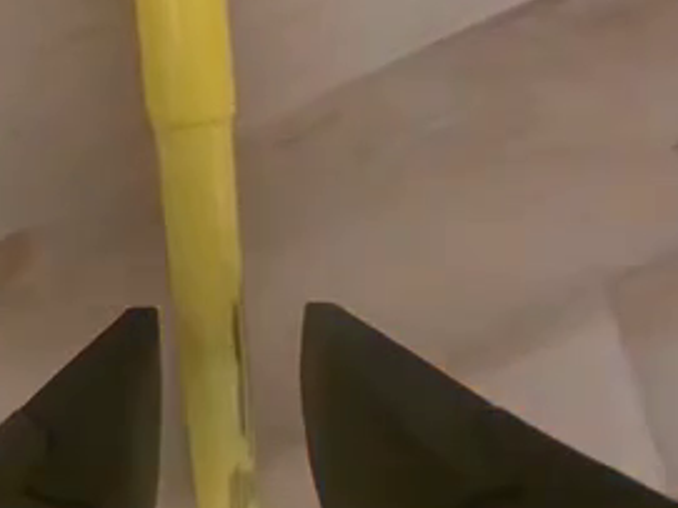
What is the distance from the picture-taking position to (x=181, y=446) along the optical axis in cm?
12.5

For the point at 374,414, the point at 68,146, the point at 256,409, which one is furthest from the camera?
the point at 256,409

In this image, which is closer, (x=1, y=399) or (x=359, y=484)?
(x=359, y=484)

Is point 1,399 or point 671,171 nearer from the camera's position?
point 1,399

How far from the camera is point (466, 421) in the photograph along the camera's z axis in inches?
3.02

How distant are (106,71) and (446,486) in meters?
0.069

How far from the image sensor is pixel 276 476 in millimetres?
132

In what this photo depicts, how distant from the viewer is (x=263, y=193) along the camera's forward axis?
0.389ft

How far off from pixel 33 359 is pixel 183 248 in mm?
30

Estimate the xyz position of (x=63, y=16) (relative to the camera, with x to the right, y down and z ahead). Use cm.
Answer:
(-3.7, -3.2, 10.2)

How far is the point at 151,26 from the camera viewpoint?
0.098 metres

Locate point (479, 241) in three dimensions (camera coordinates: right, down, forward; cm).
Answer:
(2.0, -0.2, 13.2)

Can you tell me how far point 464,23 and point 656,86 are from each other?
3.3 cm

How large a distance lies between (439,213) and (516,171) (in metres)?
0.013

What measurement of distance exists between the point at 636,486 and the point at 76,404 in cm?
4.7

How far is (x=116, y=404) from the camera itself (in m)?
0.074

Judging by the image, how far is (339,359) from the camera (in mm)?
91

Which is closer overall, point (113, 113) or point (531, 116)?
point (113, 113)

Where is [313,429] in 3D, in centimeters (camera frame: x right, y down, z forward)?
(-0.3, 2.1, 10.0)

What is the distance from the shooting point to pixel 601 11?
128mm

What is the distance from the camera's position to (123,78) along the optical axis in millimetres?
107

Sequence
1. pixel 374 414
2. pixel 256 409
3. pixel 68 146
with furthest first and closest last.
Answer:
pixel 256 409
pixel 68 146
pixel 374 414
